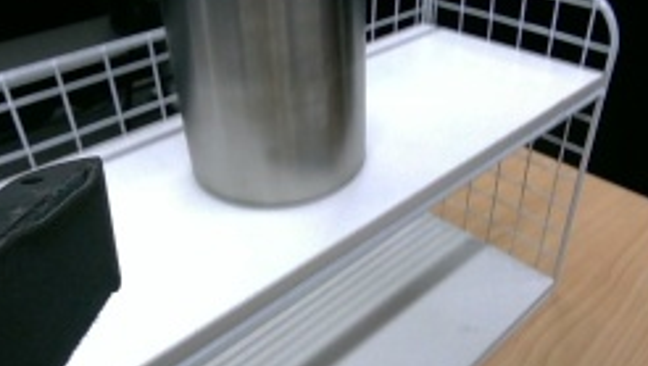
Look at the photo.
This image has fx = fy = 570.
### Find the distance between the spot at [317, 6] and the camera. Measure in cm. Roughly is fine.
22 centimeters.

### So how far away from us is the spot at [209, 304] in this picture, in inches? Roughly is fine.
8 inches.

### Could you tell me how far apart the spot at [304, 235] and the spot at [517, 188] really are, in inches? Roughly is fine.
17 inches.

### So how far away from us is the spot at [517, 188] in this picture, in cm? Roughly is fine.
61 centimeters.

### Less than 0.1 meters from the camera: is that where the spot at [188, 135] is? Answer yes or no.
No.

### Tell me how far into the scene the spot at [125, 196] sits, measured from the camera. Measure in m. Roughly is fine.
0.27 meters.

